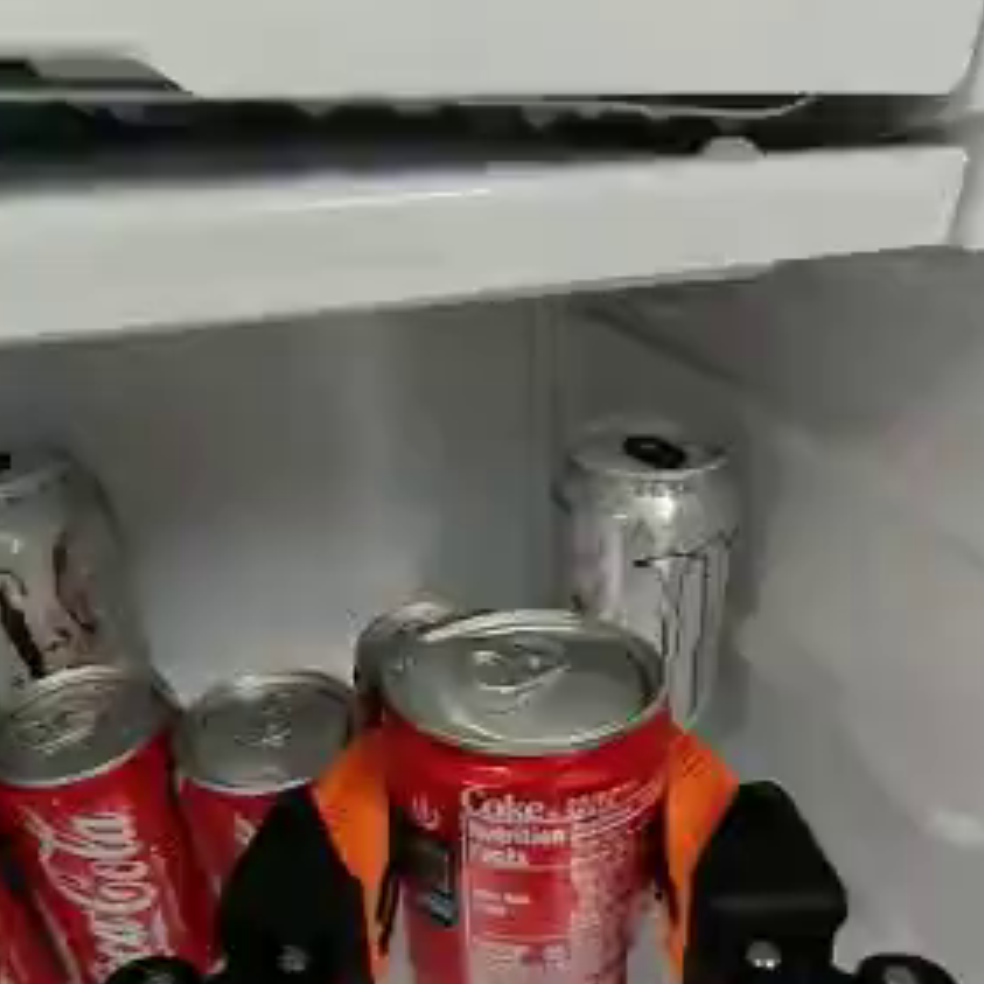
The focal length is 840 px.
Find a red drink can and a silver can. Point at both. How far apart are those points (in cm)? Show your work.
Red drink can: pixel (78, 765), depth ≈ 23.0 cm
Silver can: pixel (646, 492), depth ≈ 26.6 cm
Offset in the image plane ≈ 18.0 cm
Depth offset = 26.6 - 23.0 = 3.6 cm
Distance = √(offset in the image plane² + depth offset²) = √(18.0² + 3.6²) = 18.4 cm
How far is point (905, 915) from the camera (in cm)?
27.3
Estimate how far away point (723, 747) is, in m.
0.36
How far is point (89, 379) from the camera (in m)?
0.35
